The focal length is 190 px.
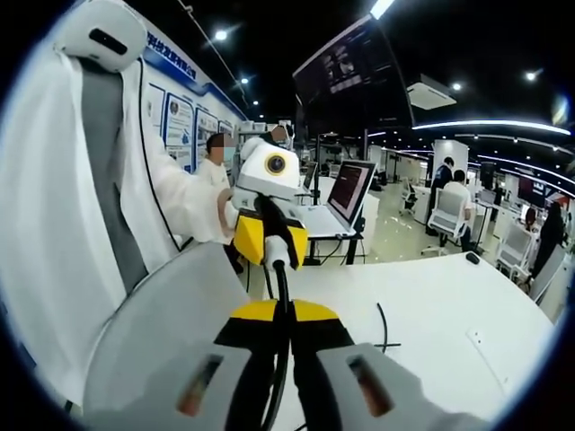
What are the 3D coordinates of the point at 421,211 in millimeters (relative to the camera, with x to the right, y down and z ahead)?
(2870, -85, 3338)

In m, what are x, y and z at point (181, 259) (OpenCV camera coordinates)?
(-0.180, 0.075, 0.277)

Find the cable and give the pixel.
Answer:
(280,282)

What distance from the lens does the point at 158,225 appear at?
0.26 meters

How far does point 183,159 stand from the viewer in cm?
188.8

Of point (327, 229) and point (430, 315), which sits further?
point (327, 229)

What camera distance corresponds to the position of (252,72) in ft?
8.05

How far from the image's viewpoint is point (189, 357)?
0.04 metres

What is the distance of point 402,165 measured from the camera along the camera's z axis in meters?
4.88

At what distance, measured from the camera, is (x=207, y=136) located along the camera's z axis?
7.895 feet

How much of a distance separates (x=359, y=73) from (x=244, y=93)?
3.55 m

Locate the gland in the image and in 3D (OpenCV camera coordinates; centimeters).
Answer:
[275, 253], at (-1.1, 3.2, 15.6)

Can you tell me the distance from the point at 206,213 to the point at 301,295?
36.3 cm

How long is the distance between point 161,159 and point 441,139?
22.121 ft

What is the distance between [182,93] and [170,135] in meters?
0.54

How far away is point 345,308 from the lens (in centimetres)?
46.1

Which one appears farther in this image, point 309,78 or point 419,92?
point 419,92

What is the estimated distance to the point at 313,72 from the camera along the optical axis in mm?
612
